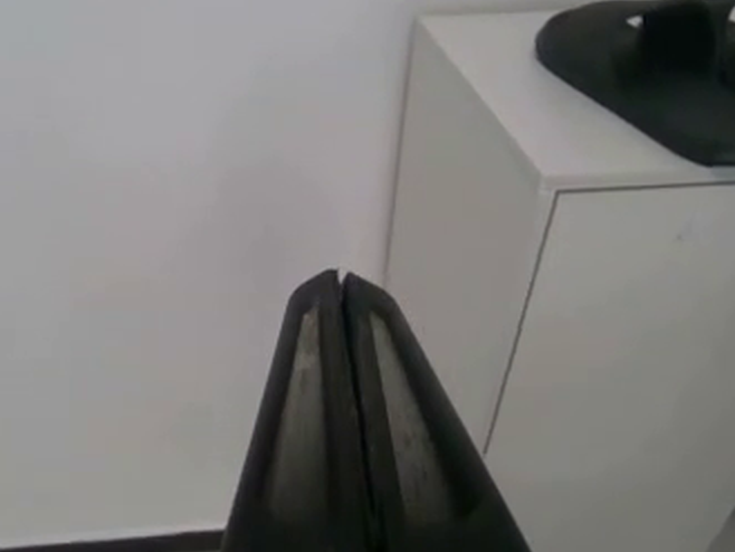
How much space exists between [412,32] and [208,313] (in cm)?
37.0

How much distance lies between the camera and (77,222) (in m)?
0.721

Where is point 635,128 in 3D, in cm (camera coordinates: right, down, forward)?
(17.2, -9.5, 50.3)

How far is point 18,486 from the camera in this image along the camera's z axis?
2.980 feet

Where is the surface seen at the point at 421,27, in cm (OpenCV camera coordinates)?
(4.4, -22.0, 67.4)

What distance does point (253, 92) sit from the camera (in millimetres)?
696

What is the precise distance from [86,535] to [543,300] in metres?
0.810

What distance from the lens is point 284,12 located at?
0.665m

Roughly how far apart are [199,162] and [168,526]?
581mm

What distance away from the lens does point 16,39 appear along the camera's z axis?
0.616 metres

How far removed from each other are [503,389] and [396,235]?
284mm

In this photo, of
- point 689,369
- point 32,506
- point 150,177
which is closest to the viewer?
point 689,369

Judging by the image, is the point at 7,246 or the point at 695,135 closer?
the point at 695,135

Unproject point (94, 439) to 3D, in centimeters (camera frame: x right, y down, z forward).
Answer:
(-35.2, 21.0, 89.0)

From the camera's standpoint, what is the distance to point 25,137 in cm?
66.3

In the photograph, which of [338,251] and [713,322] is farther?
[338,251]

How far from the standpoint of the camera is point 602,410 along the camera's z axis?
1.915ft

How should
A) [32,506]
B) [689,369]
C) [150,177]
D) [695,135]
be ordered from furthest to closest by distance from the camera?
[32,506], [150,177], [689,369], [695,135]

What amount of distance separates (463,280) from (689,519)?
1.190ft

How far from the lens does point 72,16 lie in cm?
61.9

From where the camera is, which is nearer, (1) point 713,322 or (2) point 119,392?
(1) point 713,322

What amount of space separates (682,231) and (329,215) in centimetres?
38.7

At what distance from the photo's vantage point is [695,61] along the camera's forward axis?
546mm
